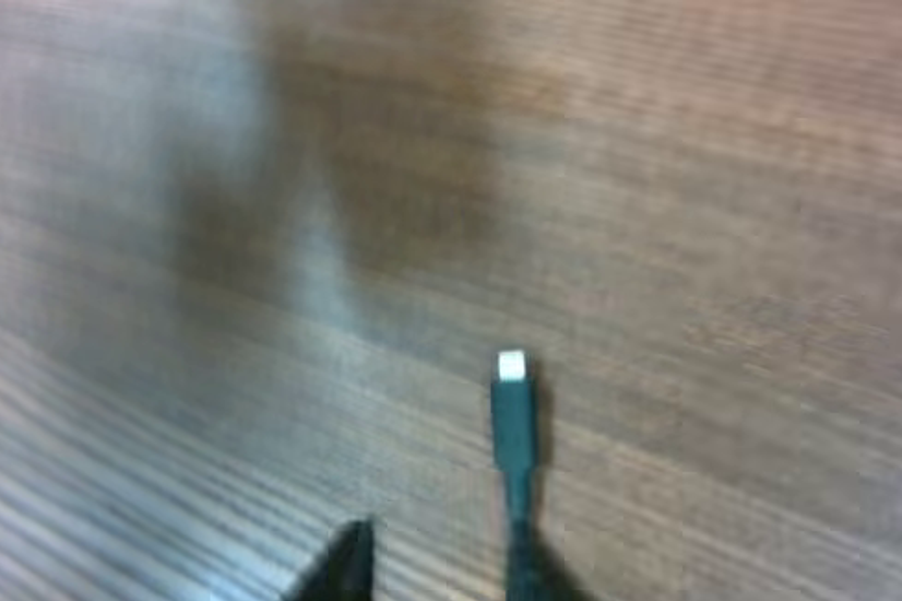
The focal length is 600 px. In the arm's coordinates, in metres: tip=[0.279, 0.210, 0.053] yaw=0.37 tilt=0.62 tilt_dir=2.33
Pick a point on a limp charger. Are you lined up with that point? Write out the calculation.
Limp charger: at (515, 452)
Going straight down, the gripper lands at: (504, 498)
Offset right in the picture ≈ 0.004 m
Offset up in the picture ≈ 0.012 m
Picture right, in the arm's axes = (cos(yaw), sin(yaw)) = (cos(0.37), sin(0.37)) = (0.932, 0.362)
Picture up, in the arm's axes = (-sin(yaw), cos(yaw)) = (-0.362, 0.932)
Move = offset right * picture right + offset up * picture up = 0.004 * (0.932, 0.362) + 0.012 * (-0.362, 0.932) = (-0.001, 0.013) m
New position = tip + move = (0.279, 0.210) + (-0.001, 0.013) = (0.278, 0.223) m
Distance to move = sqrt((-0.001)^2 + 0.013^2) = 0.013 m
Lined up (within 0.02 m)? 0.013 < 0.02, so yes
